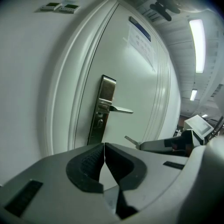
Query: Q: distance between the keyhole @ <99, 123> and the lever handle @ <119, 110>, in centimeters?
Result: Estimated: 10.4 centimetres.
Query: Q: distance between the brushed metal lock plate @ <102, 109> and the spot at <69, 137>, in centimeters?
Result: Estimated: 18.1 centimetres.
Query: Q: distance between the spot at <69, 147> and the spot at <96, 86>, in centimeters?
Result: Estimated: 28.3 centimetres.
